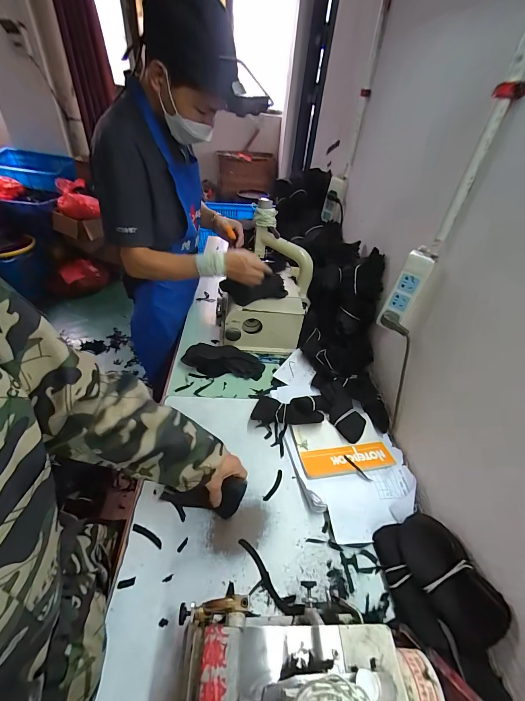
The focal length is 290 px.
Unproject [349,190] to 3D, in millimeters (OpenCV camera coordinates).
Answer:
(336, -613, 1119)

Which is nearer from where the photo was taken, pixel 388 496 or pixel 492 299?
pixel 492 299

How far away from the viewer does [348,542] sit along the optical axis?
1.677 ft

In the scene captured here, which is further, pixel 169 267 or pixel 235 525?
pixel 169 267

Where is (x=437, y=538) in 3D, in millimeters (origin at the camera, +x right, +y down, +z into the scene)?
(293, 313, 486)

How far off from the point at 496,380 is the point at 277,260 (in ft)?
2.444

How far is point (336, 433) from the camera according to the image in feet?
2.207

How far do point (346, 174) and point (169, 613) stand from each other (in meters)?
1.274

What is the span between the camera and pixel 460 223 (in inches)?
20.20

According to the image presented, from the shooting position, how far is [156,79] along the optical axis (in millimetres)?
608

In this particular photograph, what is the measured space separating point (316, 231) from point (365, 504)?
0.942 meters

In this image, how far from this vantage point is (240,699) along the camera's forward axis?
11.06 inches

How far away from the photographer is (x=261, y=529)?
0.522 metres

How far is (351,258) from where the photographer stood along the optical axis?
939 millimetres

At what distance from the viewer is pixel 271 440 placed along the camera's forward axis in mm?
659

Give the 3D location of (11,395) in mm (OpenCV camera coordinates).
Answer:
(-196, 35, 227)

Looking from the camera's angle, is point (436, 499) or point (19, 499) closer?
point (19, 499)

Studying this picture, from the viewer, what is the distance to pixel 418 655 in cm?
32.6

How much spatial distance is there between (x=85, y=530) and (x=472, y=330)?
749 mm

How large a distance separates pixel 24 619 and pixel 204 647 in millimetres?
177

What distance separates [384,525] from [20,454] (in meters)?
0.565

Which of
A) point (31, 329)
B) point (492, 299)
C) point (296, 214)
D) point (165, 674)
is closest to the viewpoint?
point (31, 329)

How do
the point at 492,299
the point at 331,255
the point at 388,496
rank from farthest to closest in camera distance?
the point at 331,255 > the point at 388,496 > the point at 492,299
